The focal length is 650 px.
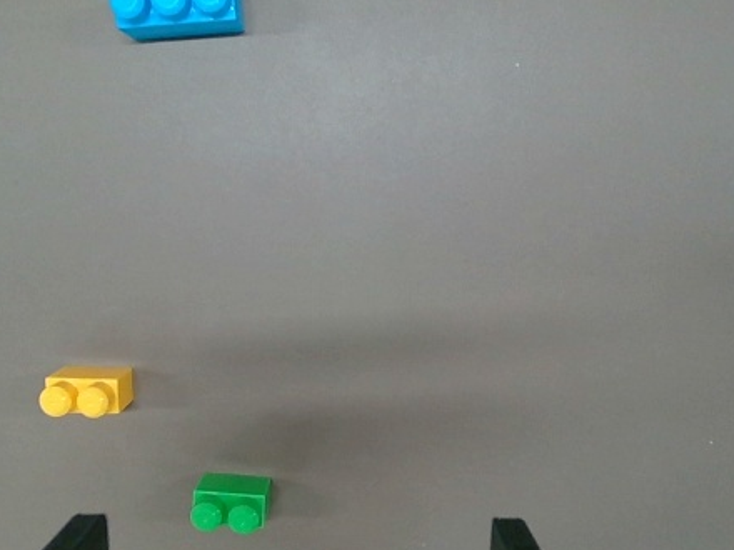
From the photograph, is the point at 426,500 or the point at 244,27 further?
the point at 426,500

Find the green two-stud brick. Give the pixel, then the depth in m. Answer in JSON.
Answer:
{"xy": [234, 504], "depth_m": 0.546}

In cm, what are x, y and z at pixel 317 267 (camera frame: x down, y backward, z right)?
(-0.6, -56.5, -4.3)

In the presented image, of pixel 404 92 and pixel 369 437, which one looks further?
pixel 369 437

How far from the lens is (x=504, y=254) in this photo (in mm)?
567

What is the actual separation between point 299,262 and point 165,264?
0.117 m

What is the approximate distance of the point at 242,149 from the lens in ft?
1.809

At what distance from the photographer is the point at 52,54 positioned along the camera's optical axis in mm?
538

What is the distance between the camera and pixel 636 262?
0.571 metres

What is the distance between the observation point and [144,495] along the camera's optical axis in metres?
0.588

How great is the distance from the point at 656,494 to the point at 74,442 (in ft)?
1.766

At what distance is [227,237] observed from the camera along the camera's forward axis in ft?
1.838

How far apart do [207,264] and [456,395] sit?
25.0 cm

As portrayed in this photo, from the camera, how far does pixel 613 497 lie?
59.7 centimetres

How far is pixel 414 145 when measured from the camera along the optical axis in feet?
1.818

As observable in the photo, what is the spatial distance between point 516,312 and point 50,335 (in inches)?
16.36

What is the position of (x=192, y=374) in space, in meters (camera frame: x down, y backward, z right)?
(0.089, -0.575, -0.157)
